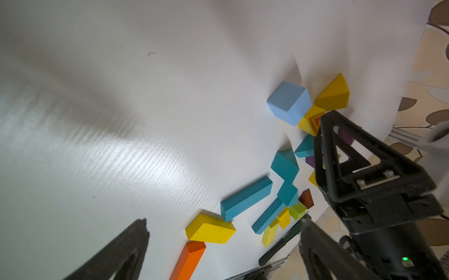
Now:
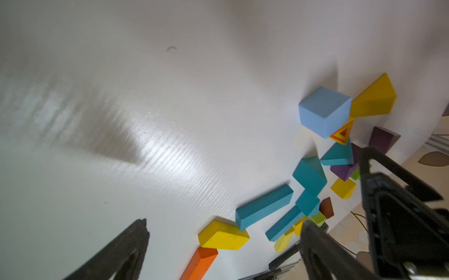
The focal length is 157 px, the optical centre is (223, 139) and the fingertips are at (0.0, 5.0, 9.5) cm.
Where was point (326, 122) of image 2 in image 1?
[288, 115]
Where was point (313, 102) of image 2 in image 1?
[277, 96]
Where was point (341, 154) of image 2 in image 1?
[313, 146]
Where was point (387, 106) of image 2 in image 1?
[344, 101]
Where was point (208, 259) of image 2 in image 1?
[196, 254]
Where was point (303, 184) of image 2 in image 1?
[282, 176]
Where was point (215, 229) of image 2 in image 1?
[201, 221]
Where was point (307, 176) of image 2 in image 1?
[285, 167]
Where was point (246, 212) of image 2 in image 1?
[230, 204]
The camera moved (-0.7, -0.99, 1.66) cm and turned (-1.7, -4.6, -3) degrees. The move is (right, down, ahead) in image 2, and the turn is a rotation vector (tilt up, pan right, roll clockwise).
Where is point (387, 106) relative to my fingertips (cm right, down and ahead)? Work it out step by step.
Match in image 1: (344, 101)
Lens distortion: small
With the camera's turn undone = (344, 101) rotated by (1.7, 4.6, 3) degrees = (369, 100)
Disparity in x = 369 - 387 = -18 px
Pixels from centre = 369 - 223 = 146 px
Depth = (focal length × move right - pixels from centre × move ahead) / disparity = (157 × (-0.7) - 146 × 1.66) / (-18) = (-109.9 - 242.36) / (-18) = -352.26 / (-18) = 19.6 cm
Right of the camera ≈ 20.4 cm
Down from the camera ≈ -3.9 cm
Offset = (right, down, depth) - fingertips = (20.4, -3.9, 19.6) - (0.0, 5.0, 9.5) = (20.4, -8.9, 10.1) cm
Between the fingers? no
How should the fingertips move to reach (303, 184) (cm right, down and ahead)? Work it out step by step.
Match in image 1: (282, 176)
Lens distortion: small
With the camera's turn undone = (282, 176) rotated by (1.7, 4.6, 3) degrees = (294, 176)
Disparity in x = 294 - 303 = -9 px, too small to triangulate
Estimated depth ≈ 21.7 cm
Right of the camera ≈ 11.0 cm
Down from the camera ≈ 5.8 cm
Offset = (right, down, depth) - fingertips = (11.0, 5.8, 21.7) - (0.0, 5.0, 9.5) = (11.0, 0.8, 12.2) cm
Between the fingers? no
